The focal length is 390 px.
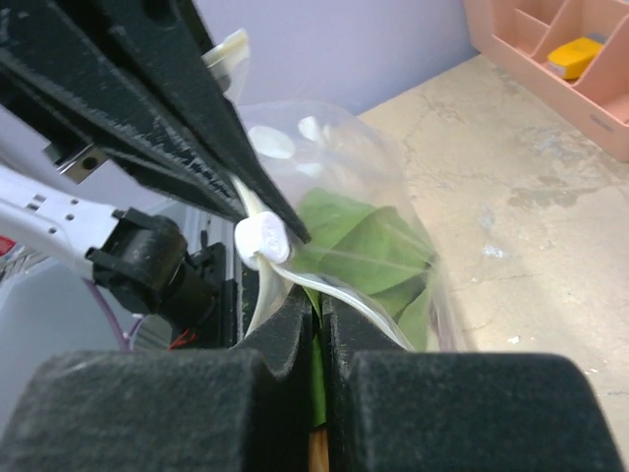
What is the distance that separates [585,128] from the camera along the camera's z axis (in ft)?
1.263

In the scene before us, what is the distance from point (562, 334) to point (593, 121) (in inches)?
8.52

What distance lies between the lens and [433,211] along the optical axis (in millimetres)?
417

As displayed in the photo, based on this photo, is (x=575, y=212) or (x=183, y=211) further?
(x=183, y=211)

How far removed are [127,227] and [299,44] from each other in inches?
14.01

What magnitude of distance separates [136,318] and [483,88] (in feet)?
1.828

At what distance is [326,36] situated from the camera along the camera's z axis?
1.787 feet

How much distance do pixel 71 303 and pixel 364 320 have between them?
0.666 m

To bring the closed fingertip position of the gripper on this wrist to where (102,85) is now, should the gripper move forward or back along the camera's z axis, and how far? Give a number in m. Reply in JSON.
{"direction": "back", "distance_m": 0.048}

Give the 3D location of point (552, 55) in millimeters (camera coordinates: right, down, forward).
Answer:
(249, -199, 410)

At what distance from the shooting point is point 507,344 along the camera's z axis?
0.304 m

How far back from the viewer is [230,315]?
0.449m

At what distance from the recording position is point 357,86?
600mm

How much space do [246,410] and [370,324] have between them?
64 millimetres

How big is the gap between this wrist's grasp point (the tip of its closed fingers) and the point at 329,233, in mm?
20

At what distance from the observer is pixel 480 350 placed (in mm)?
310

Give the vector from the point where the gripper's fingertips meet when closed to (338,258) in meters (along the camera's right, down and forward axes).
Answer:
(0.008, -0.009, 0.004)

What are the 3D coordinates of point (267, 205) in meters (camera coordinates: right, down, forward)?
(-0.018, -0.012, 0.128)

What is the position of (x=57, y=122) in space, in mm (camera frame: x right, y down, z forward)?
(-99, -44, 143)

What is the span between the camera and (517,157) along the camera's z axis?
16.20 inches

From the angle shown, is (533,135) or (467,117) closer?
(533,135)

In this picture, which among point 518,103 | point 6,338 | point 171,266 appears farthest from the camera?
point 6,338

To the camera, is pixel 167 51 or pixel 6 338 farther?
pixel 6 338

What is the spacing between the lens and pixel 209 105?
113 mm

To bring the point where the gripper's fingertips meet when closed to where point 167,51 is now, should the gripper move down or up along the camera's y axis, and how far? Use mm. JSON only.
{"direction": "up", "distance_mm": 68}

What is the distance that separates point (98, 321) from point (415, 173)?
48.5cm

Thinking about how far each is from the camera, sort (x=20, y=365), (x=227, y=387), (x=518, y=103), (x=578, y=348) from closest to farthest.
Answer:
(x=227, y=387), (x=578, y=348), (x=518, y=103), (x=20, y=365)
